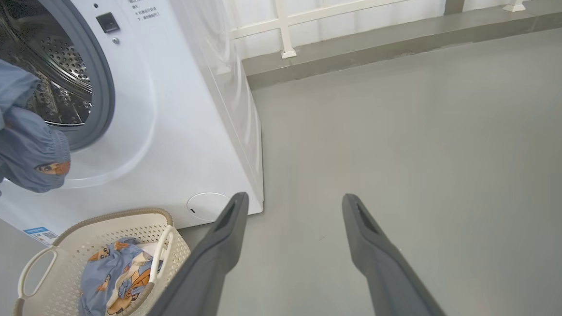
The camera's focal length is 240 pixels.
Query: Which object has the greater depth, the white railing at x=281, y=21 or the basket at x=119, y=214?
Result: The white railing.
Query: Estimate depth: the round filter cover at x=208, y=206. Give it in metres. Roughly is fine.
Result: 0.54 m.
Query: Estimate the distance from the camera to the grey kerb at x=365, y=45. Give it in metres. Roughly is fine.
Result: 1.08 m.
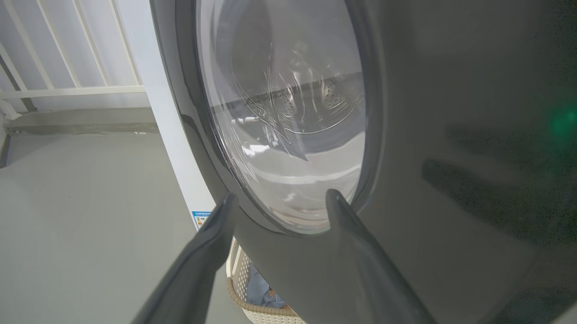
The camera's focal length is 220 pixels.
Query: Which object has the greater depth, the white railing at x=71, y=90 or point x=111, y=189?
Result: The white railing at x=71, y=90.
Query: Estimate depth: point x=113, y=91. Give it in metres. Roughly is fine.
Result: 1.16 m.
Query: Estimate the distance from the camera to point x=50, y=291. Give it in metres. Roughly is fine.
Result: 0.51 m.
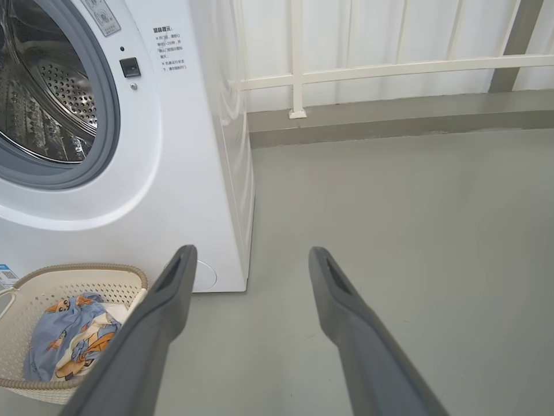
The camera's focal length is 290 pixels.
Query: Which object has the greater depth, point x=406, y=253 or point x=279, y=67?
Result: Point x=279, y=67.
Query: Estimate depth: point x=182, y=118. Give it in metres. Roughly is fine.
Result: 0.35 m.
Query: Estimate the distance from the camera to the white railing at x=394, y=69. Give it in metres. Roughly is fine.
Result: 1.09 m.
